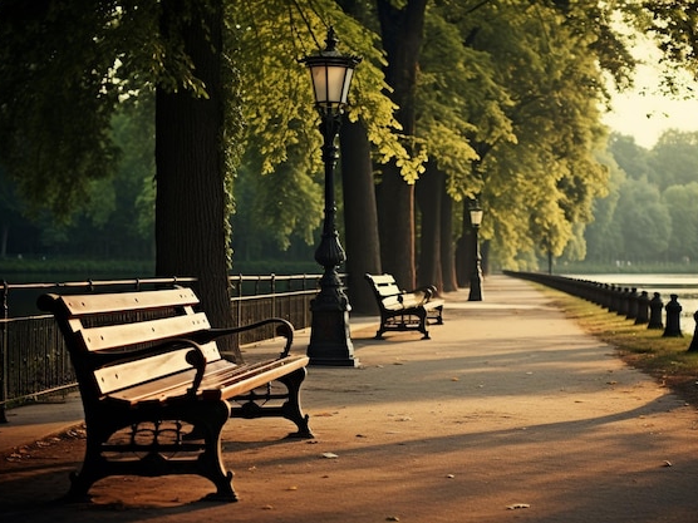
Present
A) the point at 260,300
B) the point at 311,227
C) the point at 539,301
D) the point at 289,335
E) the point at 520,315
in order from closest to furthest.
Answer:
1. the point at 289,335
2. the point at 260,300
3. the point at 520,315
4. the point at 539,301
5. the point at 311,227

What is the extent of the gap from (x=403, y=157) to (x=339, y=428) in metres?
16.6

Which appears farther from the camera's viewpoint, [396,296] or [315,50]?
[396,296]

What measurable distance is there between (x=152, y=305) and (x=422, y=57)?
94.7 ft

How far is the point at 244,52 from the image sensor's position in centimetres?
2049

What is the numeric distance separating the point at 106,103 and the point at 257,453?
8.02 m

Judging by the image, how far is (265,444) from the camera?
10.5 m

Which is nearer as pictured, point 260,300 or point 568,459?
point 568,459

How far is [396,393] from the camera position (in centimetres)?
1462

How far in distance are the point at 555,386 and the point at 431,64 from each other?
926 inches

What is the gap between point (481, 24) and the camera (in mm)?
43164

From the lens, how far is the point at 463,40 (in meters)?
40.9

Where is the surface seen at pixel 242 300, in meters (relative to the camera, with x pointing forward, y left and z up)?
(23.17, 1.85, -0.68)

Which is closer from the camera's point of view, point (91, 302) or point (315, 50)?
point (91, 302)

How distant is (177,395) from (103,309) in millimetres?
964

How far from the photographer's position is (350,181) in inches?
1256

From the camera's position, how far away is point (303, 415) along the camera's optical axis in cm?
1116

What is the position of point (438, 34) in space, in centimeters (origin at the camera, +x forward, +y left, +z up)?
(3770, -256, 647)

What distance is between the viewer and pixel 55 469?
9309 mm

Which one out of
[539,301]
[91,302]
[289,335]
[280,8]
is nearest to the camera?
[91,302]

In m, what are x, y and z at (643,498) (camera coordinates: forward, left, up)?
(8.22, -1.83, -1.47)

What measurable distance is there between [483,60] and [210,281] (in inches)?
974

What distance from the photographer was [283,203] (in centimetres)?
4861
